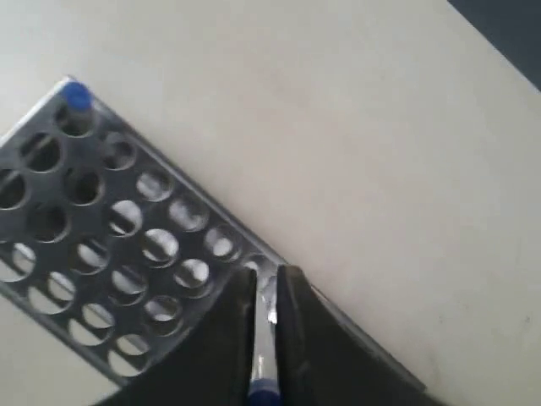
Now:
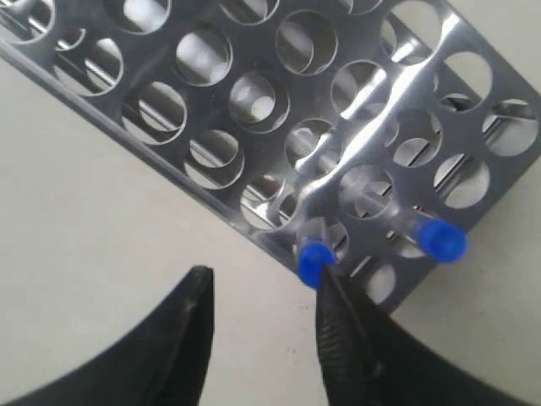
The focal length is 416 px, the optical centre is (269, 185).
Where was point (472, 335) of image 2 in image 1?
out of view
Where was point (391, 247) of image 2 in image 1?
out of view
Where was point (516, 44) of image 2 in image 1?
[401, 298]
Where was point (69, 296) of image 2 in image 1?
out of view
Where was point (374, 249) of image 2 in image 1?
out of view
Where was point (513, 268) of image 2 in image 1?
out of view
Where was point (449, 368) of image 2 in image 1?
on the gripper
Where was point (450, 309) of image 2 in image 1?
out of view
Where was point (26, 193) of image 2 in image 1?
out of view
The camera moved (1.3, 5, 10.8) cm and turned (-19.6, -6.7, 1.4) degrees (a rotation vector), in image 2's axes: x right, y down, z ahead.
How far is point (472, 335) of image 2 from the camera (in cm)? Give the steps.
Match in image 1: out of view, so can't triangulate
Depth: about 27.6 cm
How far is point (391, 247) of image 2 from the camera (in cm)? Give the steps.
Match in image 1: out of view, so can't triangulate
Depth: about 15.9 cm
